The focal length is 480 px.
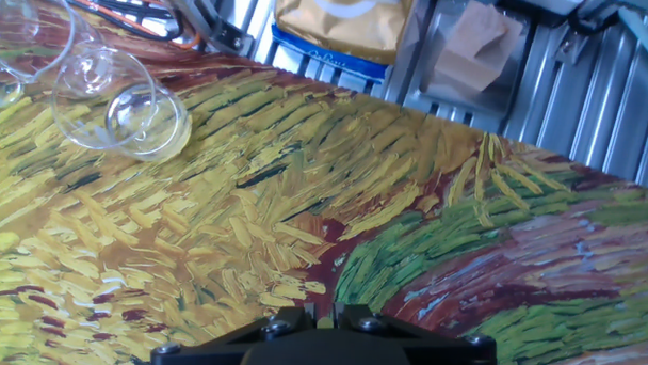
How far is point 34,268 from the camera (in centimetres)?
53.6

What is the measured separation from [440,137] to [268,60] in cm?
21.5

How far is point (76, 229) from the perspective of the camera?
0.539 metres

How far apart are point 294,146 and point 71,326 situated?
30.9cm

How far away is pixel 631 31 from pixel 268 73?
419 mm

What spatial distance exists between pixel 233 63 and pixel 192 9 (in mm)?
95

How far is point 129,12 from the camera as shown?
0.561 m

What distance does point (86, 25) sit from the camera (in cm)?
53.1

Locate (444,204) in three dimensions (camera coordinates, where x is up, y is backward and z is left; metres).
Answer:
(-0.024, -0.531, -0.134)

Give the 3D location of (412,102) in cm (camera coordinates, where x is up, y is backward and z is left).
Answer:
(9.0, -54.4, -10.1)

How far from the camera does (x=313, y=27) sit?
1.592 ft

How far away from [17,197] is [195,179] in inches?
7.78

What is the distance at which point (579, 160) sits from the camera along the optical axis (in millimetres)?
535

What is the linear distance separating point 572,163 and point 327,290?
1.003ft

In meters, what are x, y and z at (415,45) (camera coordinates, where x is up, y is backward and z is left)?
(0.157, -0.549, -0.104)

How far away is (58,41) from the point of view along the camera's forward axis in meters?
0.556

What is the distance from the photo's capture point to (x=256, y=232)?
533 millimetres

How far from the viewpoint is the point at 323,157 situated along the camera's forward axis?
539 mm
